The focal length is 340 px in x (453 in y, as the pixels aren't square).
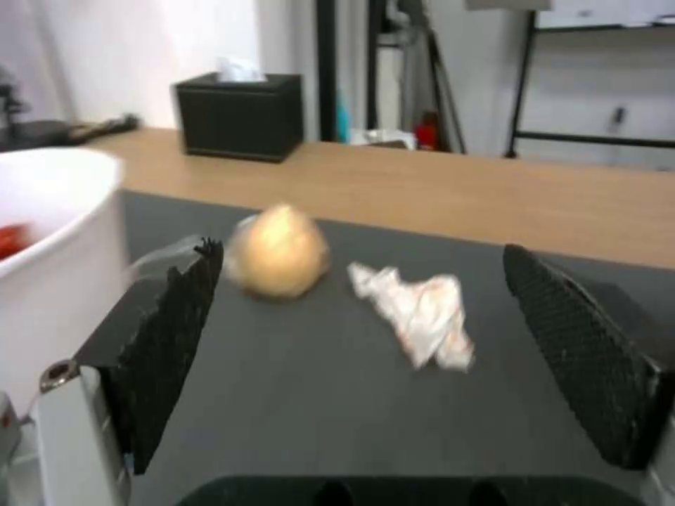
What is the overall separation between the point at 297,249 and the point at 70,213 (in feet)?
0.771

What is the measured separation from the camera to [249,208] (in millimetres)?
460

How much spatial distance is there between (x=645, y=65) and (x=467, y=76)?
1077mm

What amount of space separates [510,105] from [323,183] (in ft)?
8.190

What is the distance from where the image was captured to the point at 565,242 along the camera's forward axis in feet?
1.272

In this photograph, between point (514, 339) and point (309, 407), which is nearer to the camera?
point (309, 407)

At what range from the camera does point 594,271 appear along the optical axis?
0.341 m

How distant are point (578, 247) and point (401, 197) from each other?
0.213m

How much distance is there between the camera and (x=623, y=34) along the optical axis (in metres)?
2.169

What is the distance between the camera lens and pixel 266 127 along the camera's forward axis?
563mm

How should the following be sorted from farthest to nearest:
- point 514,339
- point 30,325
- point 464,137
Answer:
1. point 464,137
2. point 514,339
3. point 30,325

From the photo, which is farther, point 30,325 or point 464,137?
point 464,137

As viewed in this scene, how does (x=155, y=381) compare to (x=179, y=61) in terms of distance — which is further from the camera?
(x=179, y=61)

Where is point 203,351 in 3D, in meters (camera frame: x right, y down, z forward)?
(-0.110, 0.060, 0.275)

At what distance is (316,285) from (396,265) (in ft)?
0.279

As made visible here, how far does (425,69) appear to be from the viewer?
255.2 cm

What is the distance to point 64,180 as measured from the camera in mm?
335

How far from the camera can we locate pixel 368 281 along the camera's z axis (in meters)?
0.309

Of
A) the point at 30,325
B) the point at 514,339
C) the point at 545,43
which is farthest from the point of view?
the point at 545,43

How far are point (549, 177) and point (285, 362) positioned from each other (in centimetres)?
46.9

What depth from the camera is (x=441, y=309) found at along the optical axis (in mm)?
265

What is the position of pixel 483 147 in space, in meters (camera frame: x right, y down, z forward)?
(1.136, -0.616, 2.693)

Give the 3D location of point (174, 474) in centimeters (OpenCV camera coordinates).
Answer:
(-10.0, 10.1, 20.5)
